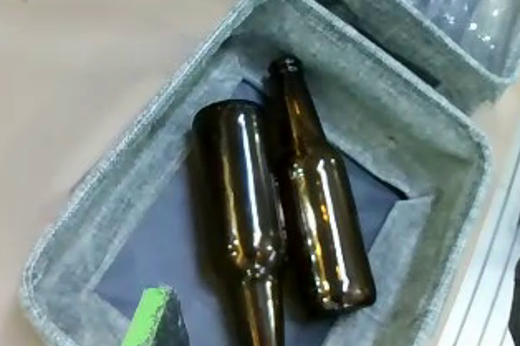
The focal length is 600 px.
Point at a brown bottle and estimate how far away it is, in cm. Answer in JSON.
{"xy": [327, 245], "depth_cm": 38.9}
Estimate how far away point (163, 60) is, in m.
0.476
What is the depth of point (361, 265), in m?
0.389
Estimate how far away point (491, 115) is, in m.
0.567
